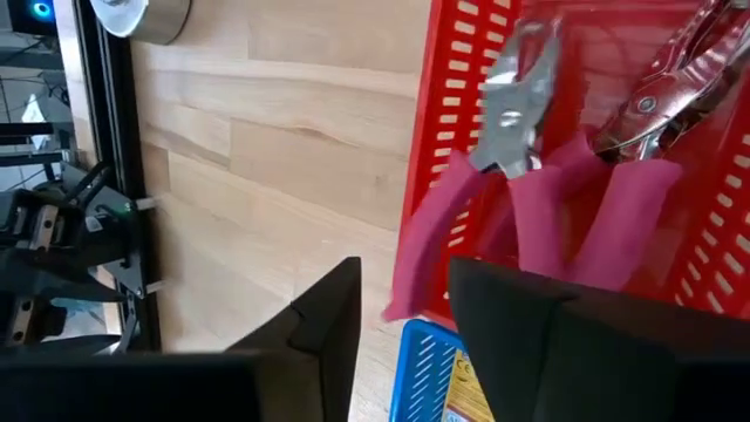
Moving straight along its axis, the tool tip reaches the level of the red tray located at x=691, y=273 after 34 mm.
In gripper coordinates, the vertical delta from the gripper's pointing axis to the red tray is 20 mm down.
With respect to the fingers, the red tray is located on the right.
